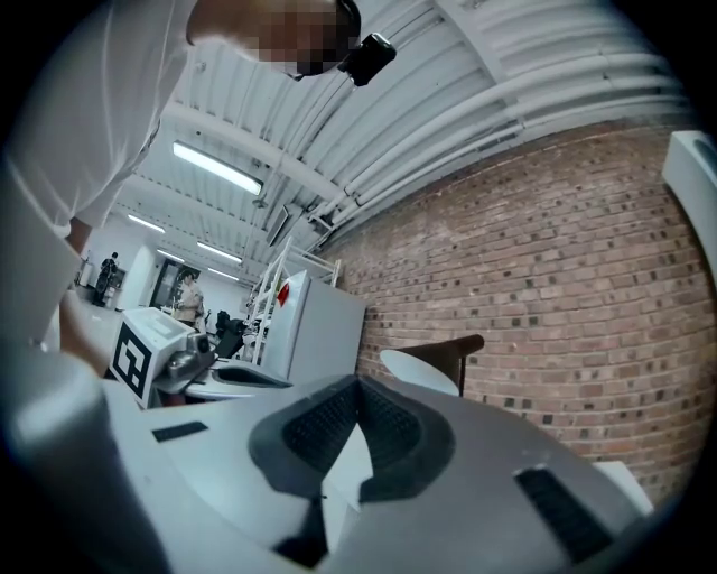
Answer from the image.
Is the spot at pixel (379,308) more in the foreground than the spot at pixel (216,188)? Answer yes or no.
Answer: yes
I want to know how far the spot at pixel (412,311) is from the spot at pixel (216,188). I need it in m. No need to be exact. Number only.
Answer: 3.5
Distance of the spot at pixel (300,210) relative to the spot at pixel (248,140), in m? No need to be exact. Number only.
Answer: 1.2
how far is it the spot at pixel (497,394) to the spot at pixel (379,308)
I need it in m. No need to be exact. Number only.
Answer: 0.9
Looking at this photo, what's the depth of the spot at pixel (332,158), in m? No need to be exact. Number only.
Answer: 1.7
